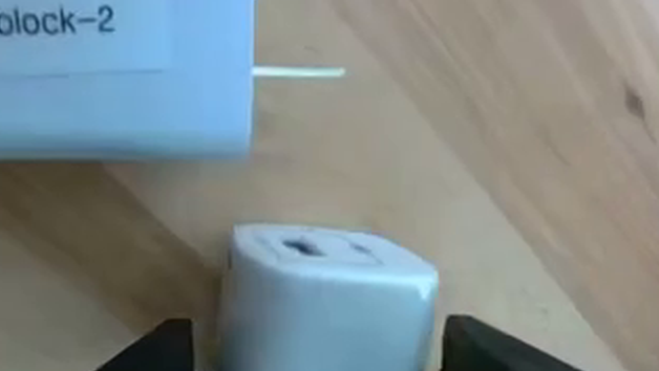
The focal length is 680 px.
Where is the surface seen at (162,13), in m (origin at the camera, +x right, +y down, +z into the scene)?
(-0.020, -0.020, 0.081)

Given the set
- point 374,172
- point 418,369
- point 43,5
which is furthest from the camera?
point 374,172

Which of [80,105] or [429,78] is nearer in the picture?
[80,105]

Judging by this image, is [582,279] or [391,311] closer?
[391,311]

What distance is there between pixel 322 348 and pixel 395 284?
0.54 inches

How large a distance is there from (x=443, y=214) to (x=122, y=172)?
5.9 centimetres

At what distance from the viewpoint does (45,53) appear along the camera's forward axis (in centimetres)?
7.7

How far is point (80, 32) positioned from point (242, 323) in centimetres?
4.5

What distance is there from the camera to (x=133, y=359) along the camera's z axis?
0.280ft

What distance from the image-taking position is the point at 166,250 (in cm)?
11.3

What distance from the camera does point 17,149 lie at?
3.14 inches

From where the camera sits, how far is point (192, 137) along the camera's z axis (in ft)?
0.279

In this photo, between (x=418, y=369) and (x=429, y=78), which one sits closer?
(x=418, y=369)

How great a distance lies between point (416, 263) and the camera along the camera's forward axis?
0.107 metres

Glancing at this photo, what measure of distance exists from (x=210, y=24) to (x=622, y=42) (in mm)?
87

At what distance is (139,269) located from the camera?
0.368 ft

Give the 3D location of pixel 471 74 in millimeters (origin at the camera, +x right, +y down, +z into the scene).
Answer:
(25, -20, 126)

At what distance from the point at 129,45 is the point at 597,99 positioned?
0.303 feet

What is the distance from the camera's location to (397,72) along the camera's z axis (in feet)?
0.398

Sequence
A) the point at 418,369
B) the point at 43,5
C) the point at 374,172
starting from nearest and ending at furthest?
the point at 43,5
the point at 418,369
the point at 374,172

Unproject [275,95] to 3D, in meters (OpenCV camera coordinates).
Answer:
(-0.009, -0.015, 0.115)

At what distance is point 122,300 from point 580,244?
90mm

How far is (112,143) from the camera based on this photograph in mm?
82
